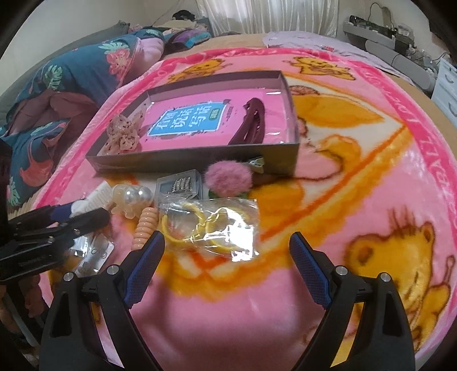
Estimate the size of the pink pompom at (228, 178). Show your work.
Real span ≈ 4.1 cm
Edge pixels: (204, 178), (252, 178)
Span in pixels = 252 - 204 = 48 px
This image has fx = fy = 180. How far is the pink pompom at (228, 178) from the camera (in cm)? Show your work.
Distance = focal length * real span / span in pixels = 180 * 4.1 / 48 = 15.4 cm
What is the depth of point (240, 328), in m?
0.093
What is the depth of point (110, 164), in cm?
20.4
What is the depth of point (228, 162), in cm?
15.2
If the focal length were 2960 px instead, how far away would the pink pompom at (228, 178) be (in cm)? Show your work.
Distance = focal length * real span / span in pixels = 2960 * 4.1 / 48 = 252.8 cm
